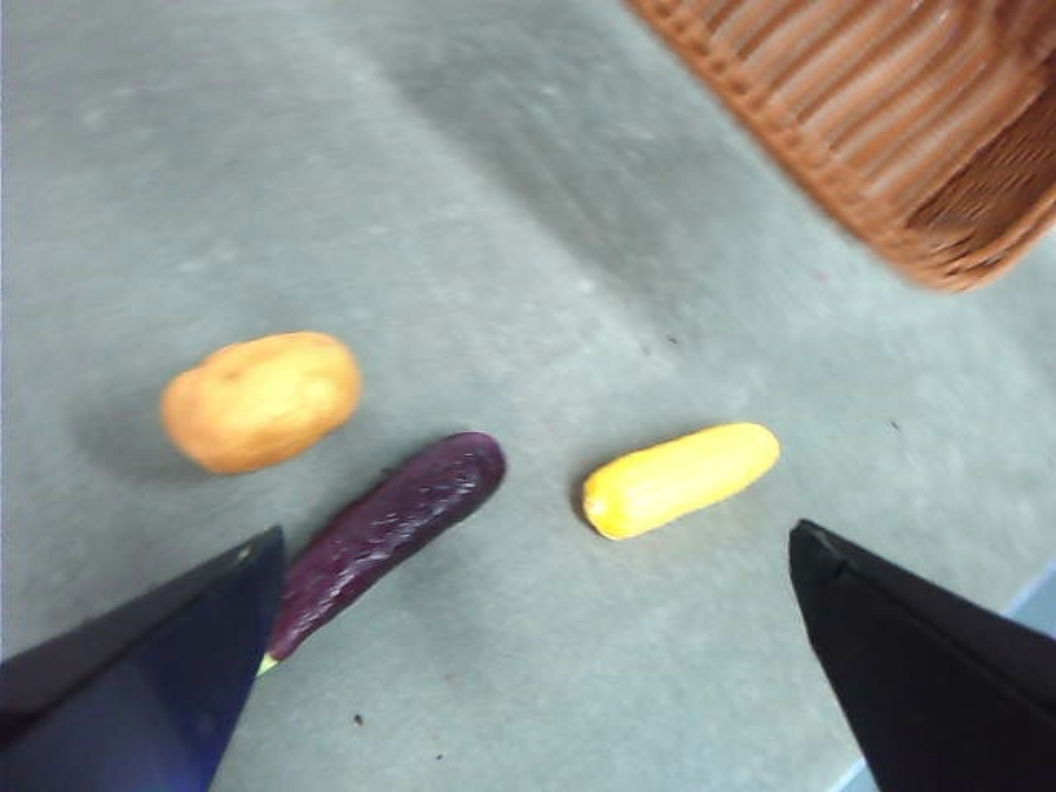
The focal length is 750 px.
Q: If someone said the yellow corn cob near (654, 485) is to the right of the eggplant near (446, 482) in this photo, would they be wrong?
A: no
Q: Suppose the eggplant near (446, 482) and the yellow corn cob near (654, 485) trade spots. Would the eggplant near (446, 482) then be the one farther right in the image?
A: yes
